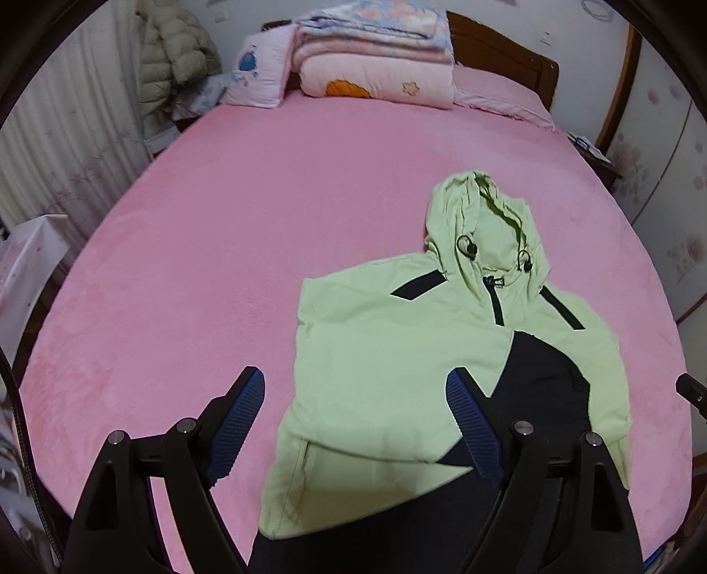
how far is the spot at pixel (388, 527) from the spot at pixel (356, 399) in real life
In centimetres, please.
15.1
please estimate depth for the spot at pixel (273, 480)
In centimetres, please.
22.9
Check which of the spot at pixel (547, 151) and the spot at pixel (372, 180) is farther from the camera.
spot at pixel (547, 151)
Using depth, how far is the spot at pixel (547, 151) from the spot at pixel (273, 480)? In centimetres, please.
125.2
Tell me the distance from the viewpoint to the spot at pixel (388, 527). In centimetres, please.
20.5
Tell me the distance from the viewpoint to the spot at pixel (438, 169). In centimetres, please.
57.7
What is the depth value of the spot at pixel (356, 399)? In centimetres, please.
28.4
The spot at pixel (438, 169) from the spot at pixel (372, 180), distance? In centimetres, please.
17.8
